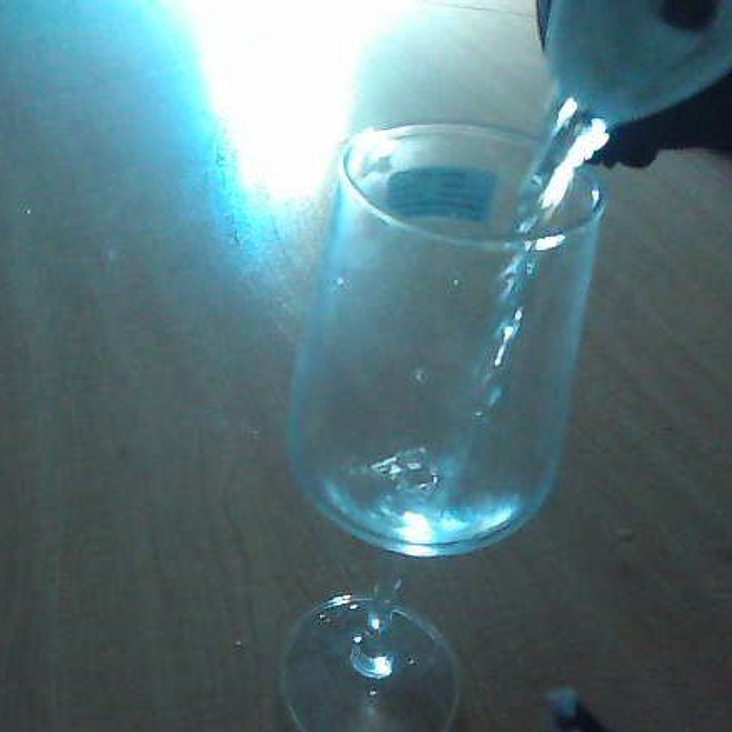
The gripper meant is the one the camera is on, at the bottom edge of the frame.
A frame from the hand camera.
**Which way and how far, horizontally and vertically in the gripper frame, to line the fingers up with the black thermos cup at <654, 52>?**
73 millimetres to the right and 67 millimetres up

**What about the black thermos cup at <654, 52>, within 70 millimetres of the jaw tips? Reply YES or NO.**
NO

